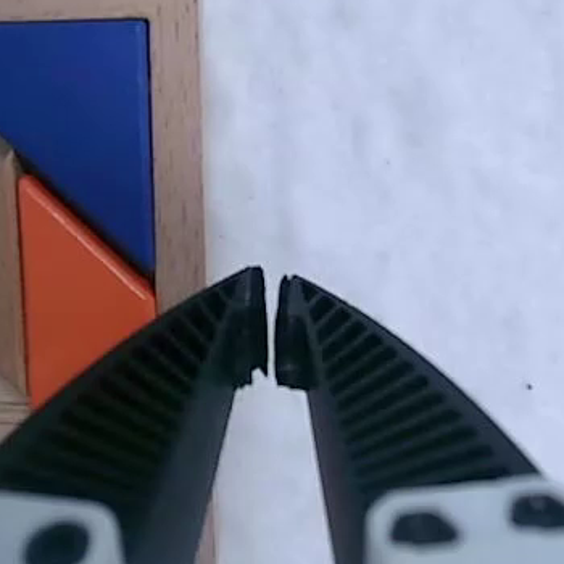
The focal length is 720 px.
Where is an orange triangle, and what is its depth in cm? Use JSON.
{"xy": [84, 300], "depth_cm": 13.9}
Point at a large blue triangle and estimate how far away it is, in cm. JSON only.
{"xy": [60, 87], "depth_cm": 13.6}
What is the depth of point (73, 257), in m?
0.14
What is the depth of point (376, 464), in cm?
8.5
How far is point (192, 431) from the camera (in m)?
0.09
